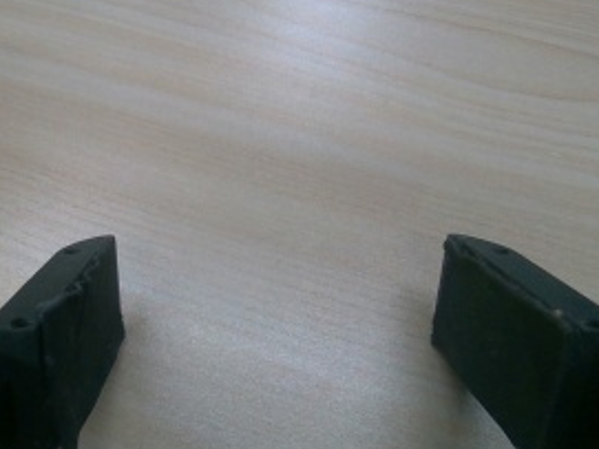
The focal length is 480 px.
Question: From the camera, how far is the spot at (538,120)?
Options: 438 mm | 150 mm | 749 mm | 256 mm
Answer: 150 mm

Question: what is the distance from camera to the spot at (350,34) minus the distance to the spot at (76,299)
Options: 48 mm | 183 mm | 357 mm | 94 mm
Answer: 94 mm

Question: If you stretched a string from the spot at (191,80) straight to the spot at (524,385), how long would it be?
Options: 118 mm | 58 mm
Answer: 118 mm

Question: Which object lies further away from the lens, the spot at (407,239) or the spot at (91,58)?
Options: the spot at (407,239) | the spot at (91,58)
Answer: the spot at (91,58)

